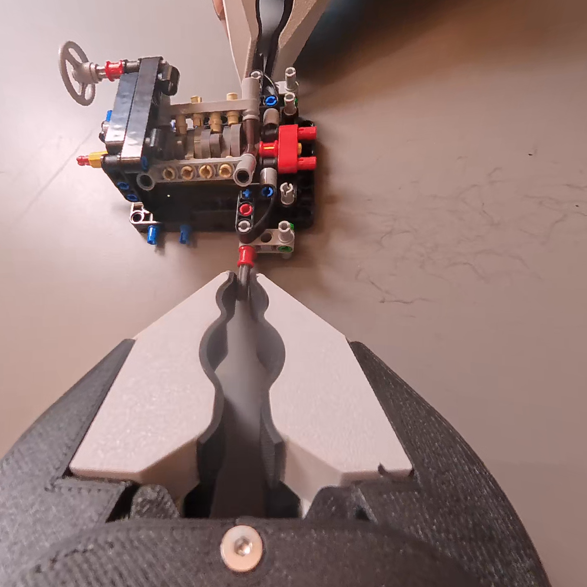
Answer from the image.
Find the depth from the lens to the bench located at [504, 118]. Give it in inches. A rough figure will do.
8in

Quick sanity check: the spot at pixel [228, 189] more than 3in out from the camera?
Yes

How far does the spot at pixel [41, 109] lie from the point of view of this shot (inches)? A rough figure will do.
8in

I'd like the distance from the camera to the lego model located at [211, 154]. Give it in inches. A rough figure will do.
6in

